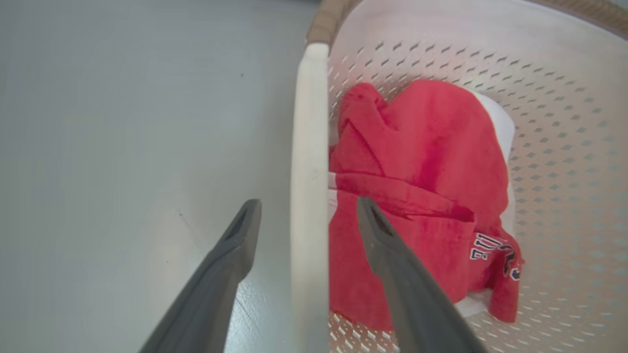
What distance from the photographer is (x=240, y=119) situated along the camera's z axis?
0.198m
